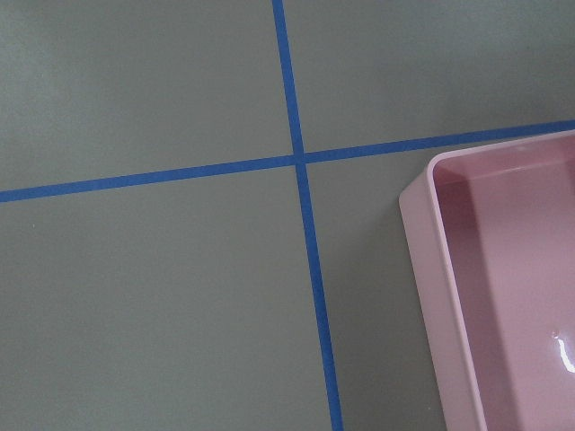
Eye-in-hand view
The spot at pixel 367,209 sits 38.5 cm from the camera.
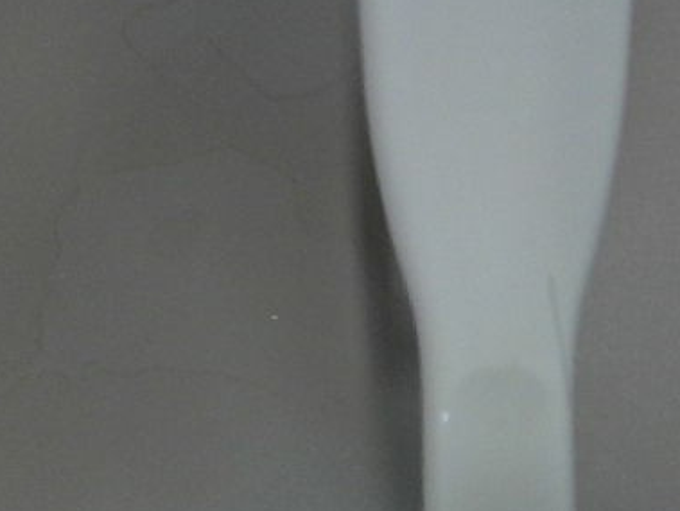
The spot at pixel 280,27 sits 25.6 cm from the camera.
